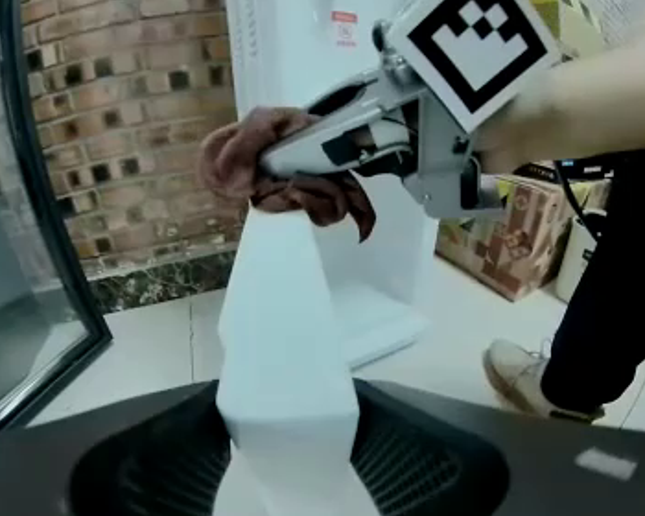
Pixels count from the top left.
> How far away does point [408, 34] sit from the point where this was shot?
about 0.101 m
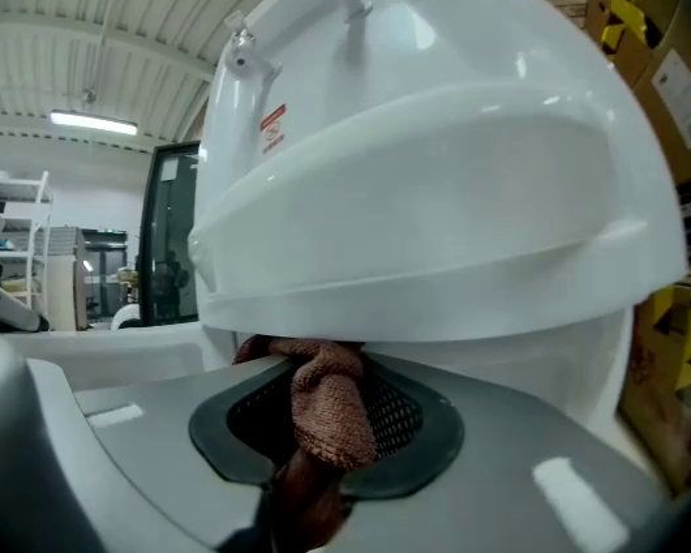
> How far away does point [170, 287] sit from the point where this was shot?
about 0.530 m
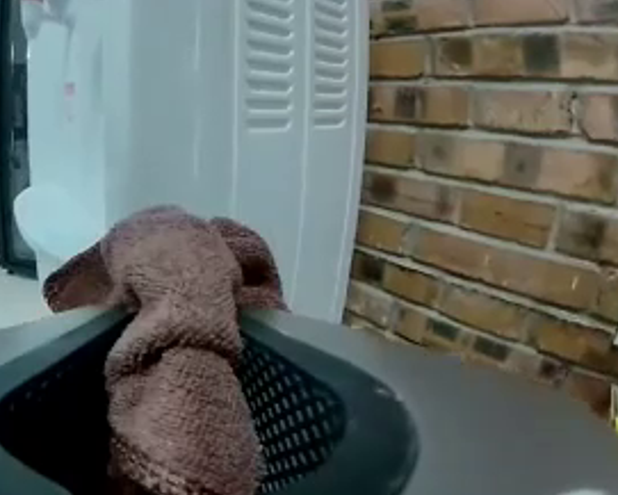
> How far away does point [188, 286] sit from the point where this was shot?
about 0.087 m
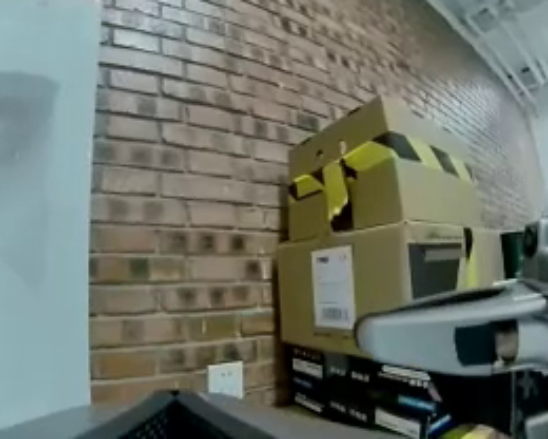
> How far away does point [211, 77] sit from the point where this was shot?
about 0.777 m
